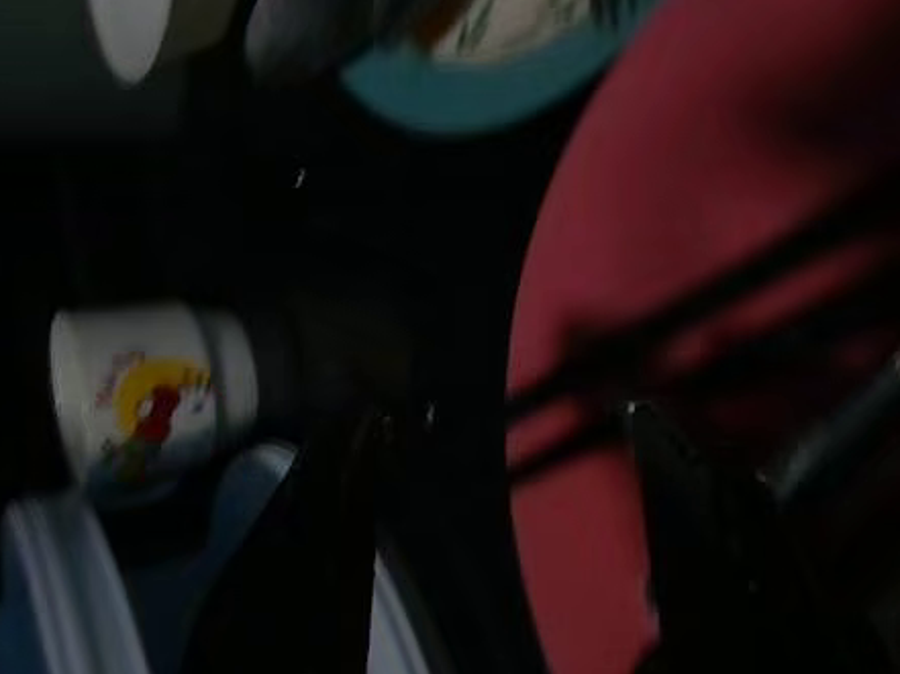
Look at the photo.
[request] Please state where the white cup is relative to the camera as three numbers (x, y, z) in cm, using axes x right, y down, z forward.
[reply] -12.5, 2.8, 35.7
